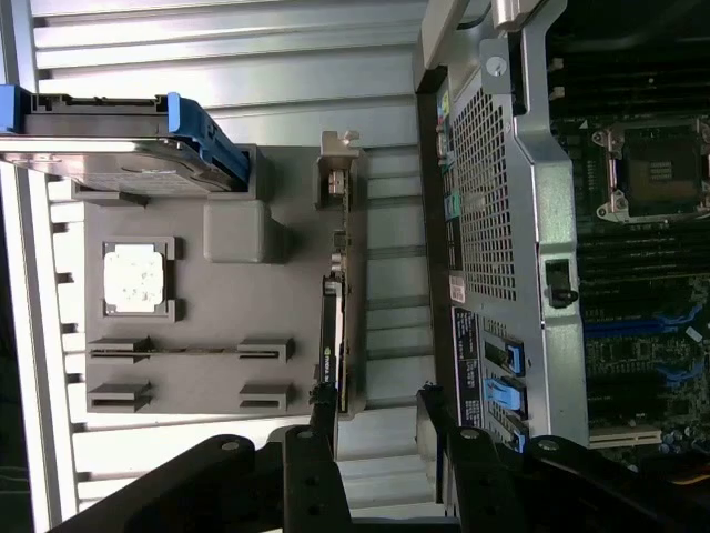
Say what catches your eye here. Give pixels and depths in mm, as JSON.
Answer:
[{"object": "case wall", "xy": [489, 222], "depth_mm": 233}, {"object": "gpu", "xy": [334, 323], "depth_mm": 264}]

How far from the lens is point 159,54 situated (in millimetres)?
340

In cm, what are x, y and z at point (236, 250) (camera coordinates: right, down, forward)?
(-5.3, -1.0, 19.9)

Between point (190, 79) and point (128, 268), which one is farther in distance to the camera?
point (190, 79)

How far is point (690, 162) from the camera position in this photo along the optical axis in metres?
0.324

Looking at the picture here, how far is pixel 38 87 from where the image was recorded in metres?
0.340

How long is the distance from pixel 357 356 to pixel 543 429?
17.5 cm

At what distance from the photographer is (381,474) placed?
349 millimetres

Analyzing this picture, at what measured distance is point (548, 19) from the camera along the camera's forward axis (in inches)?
7.49

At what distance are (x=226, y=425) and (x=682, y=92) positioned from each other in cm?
43.4

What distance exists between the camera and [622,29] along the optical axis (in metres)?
0.300

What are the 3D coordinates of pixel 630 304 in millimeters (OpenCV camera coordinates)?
(210, 25, 328)

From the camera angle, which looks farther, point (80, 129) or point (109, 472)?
point (109, 472)

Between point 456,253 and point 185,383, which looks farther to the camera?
point 185,383

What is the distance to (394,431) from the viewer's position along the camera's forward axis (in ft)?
1.143

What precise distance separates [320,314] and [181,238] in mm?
122

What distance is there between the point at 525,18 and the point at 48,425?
1.397 feet

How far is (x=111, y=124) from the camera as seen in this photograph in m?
0.187
